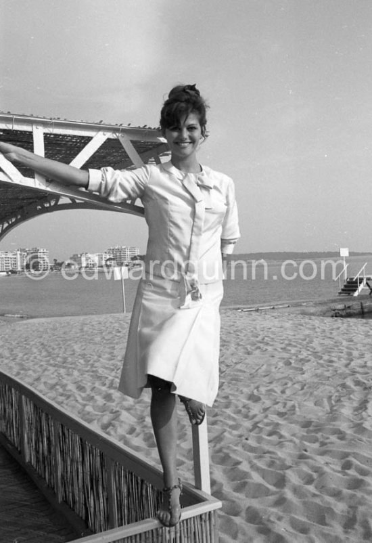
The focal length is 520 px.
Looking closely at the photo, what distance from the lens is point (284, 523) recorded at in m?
2.32

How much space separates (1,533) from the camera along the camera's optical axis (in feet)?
7.11

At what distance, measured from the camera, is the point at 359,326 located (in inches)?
352

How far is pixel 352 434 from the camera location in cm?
338

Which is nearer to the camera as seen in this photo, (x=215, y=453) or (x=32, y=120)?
(x=215, y=453)

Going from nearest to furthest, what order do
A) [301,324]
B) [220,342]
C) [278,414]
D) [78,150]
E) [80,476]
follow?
[80,476] < [278,414] < [78,150] < [220,342] < [301,324]

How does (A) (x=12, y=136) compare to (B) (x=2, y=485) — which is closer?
(B) (x=2, y=485)

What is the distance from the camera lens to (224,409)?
420 centimetres

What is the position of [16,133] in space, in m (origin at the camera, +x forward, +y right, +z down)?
(5.40, -1.77, -1.44)

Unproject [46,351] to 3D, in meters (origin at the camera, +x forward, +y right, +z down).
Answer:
(7.56, -2.04, 1.16)

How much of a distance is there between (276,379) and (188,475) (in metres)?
2.30

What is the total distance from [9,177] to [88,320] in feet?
24.1

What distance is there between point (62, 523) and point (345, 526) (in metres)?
1.26

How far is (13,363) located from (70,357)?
724 mm

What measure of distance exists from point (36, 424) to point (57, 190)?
2725 millimetres

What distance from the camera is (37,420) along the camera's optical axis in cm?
285

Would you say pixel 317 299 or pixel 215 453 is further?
pixel 317 299

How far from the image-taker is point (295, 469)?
290cm

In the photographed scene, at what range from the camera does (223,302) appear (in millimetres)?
32125

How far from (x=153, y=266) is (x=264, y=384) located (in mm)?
3846

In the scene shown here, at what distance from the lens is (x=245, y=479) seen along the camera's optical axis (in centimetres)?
279

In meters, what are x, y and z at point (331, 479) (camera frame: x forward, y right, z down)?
(2.73, 0.77, 1.10)

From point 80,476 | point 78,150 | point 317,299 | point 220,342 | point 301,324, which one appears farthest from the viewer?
point 317,299
